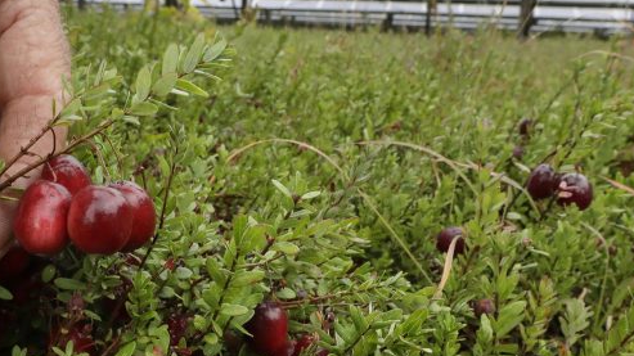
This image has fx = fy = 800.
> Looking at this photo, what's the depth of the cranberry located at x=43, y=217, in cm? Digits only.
19.2
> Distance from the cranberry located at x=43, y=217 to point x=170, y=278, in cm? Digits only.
3.9
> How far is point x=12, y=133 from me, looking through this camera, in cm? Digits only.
23.2
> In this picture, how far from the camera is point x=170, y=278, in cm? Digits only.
21.3
